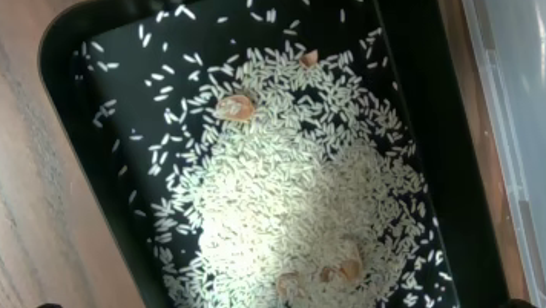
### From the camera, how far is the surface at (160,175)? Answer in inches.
That's 10.1 in.

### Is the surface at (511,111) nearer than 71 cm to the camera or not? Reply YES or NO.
YES

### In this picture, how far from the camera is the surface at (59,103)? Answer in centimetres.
It's 21.3 cm away.

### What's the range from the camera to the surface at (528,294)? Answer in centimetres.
Approximately 35.3 cm.

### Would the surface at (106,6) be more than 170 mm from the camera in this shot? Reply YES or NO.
YES

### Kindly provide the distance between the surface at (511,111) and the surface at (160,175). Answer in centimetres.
roughly 22.7 cm

